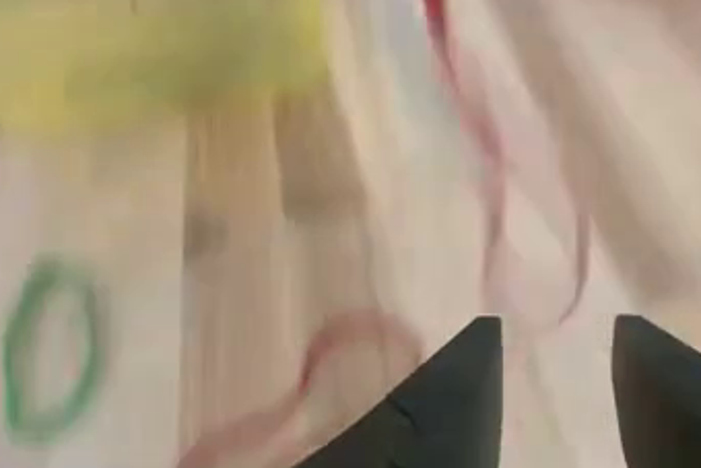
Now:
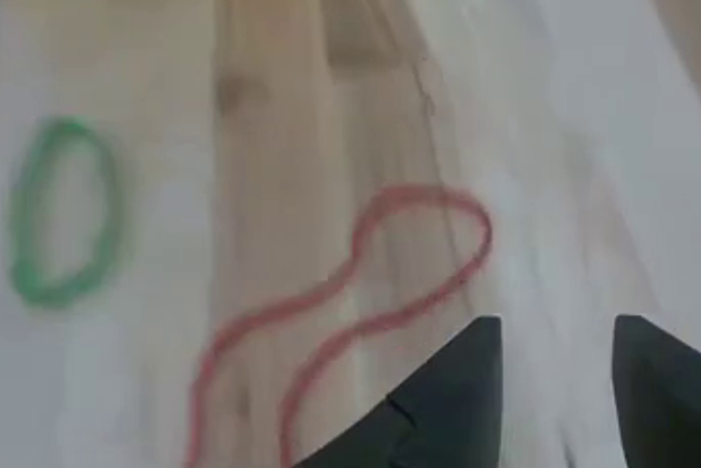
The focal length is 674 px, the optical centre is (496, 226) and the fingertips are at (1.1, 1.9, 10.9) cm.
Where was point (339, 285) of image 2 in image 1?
[290, 413]
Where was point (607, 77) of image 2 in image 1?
[519, 217]
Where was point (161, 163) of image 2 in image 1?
[136, 297]
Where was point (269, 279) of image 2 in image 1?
[229, 407]
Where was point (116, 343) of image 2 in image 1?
[96, 462]
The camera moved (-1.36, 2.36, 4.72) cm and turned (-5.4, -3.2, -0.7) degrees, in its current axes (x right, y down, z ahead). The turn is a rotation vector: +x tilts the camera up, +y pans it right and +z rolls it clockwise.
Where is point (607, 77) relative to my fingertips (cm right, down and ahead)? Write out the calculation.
Same point in image 1: (519, 217)
Lens distortion: small
Without the rotation = (519, 217) rotated by (5.4, 3.2, 0.7) degrees = (558, 154)
Shift in y = 154 - 77 = 77 px
Pixels from centre = 154 - 226 = -72 px
Depth = (focal length * move down - pixels from centre * move ahead) / shift = (674 * 2.36 - (-72) * 4.72) / 77 = (1590.64 - (-339.84)) / 77 = 1930.48 / 77 = 25.1 cm
Right of the camera = (x - centre x) * depth / focal length = (607 - 496) * 25.1 / 674 = 4.1 cm
Down from the camera = (y - centre y) * depth / focal length = (77 - 226) * 25.1 / 674 = -5.5 cm
From the fingertips = (right, down, depth) - fingertips = (4.1, -5.5, 25.1) - (1.1, 1.9, 10.9) = (3.0, -7.4, 14.2) cm
Between the fingers? no
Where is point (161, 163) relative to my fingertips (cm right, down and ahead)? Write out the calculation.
Same point in image 1: (136, 297)
Lens distortion: small
Without the rotation = (136, 297) rotated by (5.4, 3.2, 0.7) degrees = (184, 228)
Shift in y = 228 - 163 = 65 px
Pixels from centre = 228 - 226 = 2 px
Depth = (focal length * move down - pixels from centre * move ahead) / shift = (674 * 2.36 - 2 * 4.72) / 65 = (1590.64 - 9.44) / 65 = 1581.2 / 65 = 24.3 cm
Right of the camera = (x - centre x) * depth / focal length = (161 - 496) * 24.3 / 674 = -12.1 cm
Down from the camera = (y - centre y) * depth / focal length = (163 - 226) * 24.3 / 674 = -2.3 cm
From the fingertips = (right, down, depth) - fingertips = (-12.1, -2.3, 24.3) - (1.1, 1.9, 10.9) = (-13.2, -4.2, 13.4) cm
Between the fingers? no
